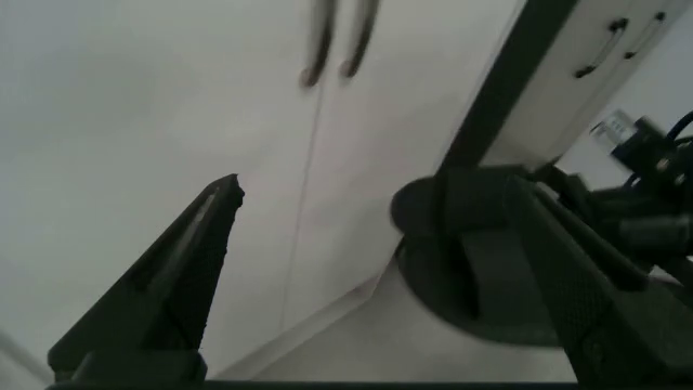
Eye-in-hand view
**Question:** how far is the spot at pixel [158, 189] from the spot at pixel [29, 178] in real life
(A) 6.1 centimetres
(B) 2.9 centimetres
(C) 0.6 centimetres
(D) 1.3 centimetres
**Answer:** (A)

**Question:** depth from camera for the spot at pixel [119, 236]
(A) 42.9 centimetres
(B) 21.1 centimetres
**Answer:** (B)

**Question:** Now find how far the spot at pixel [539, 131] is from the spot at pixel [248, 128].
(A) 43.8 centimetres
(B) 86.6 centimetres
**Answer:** (B)

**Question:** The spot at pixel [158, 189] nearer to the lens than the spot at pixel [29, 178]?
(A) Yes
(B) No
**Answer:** (B)

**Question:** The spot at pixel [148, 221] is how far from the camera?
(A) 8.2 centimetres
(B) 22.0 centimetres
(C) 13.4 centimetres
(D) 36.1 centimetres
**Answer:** (B)

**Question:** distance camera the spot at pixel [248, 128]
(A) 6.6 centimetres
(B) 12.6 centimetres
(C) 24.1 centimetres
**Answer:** (C)

